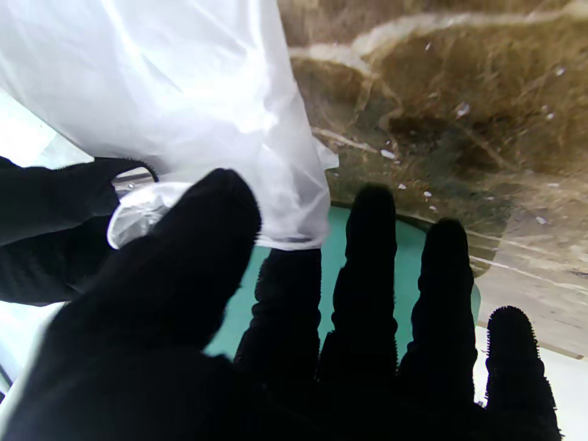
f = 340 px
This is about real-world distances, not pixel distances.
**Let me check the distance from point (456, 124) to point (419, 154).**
It comes to 2.6 cm.

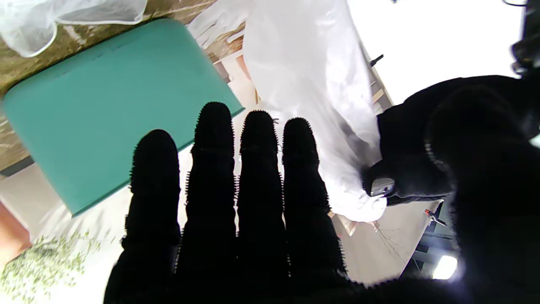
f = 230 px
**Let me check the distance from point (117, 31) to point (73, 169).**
It comes to 15.6 cm.

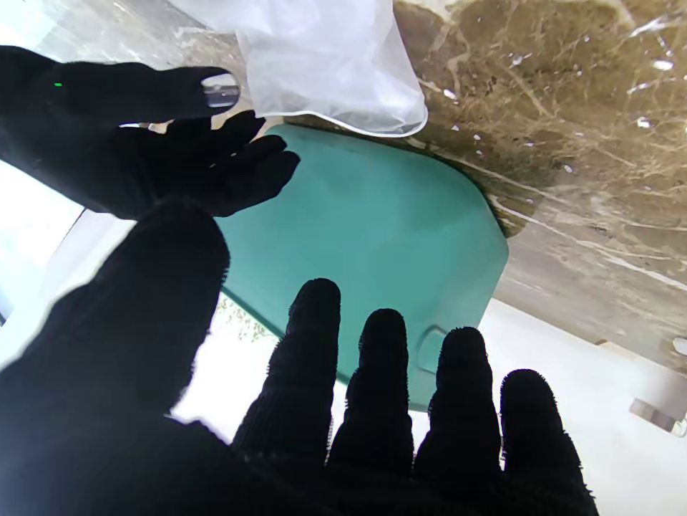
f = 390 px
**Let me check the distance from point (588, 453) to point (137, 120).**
It comes to 59.9 cm.

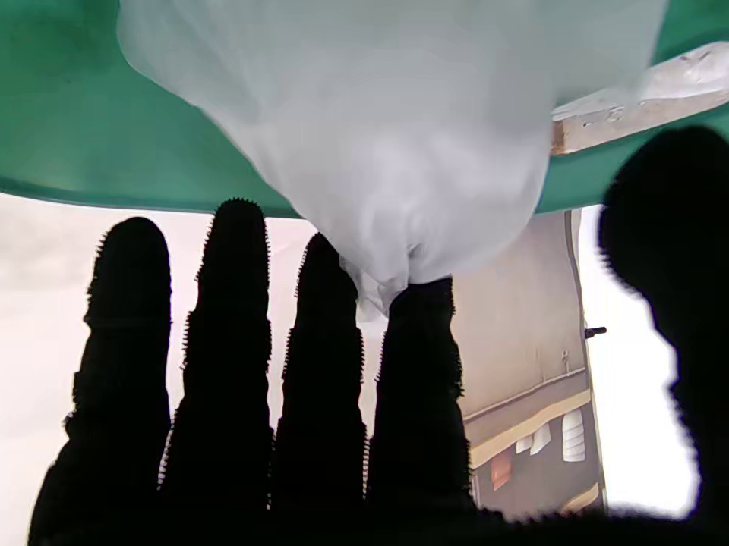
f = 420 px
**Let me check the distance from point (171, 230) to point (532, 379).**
It comes to 70.4 cm.

